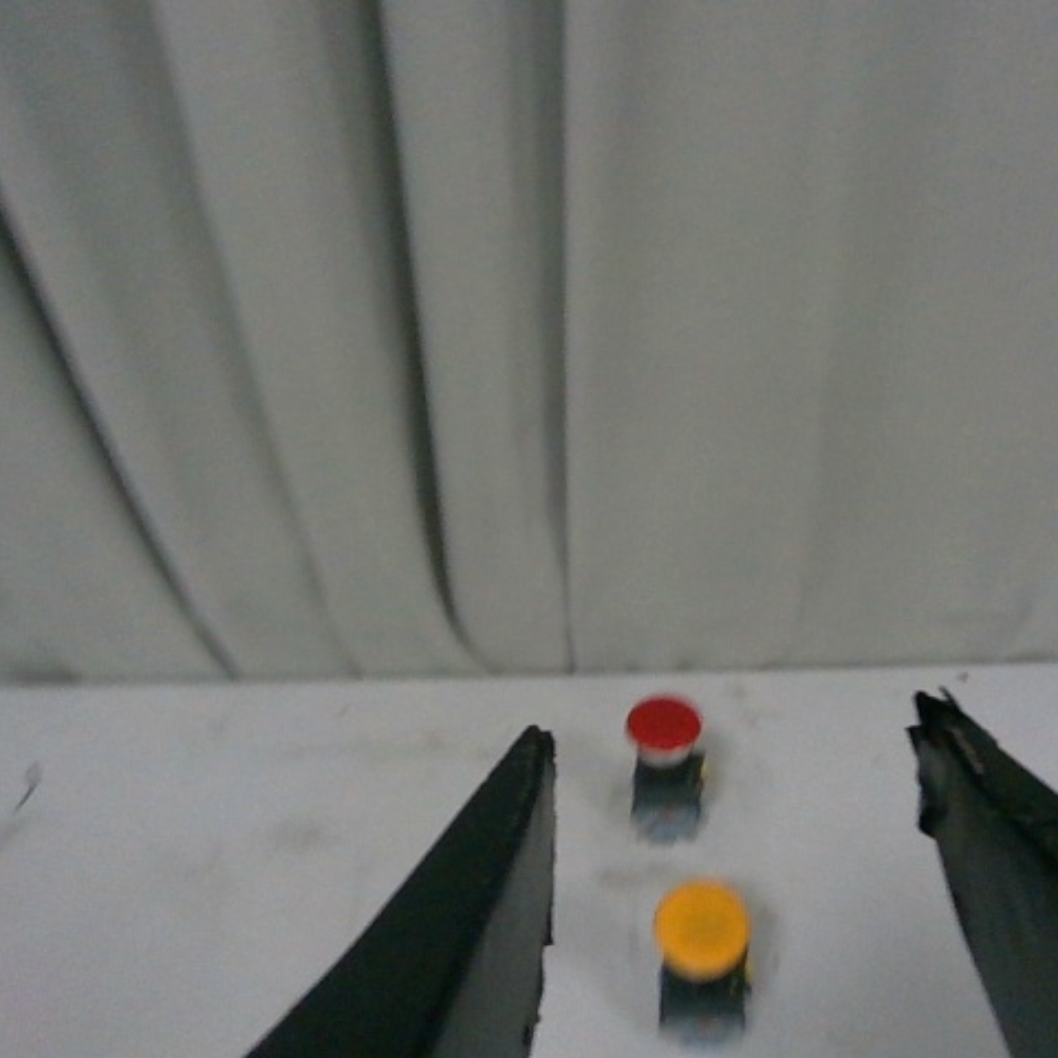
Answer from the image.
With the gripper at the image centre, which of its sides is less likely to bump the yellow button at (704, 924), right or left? left
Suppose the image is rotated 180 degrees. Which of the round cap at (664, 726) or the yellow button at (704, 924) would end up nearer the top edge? the yellow button
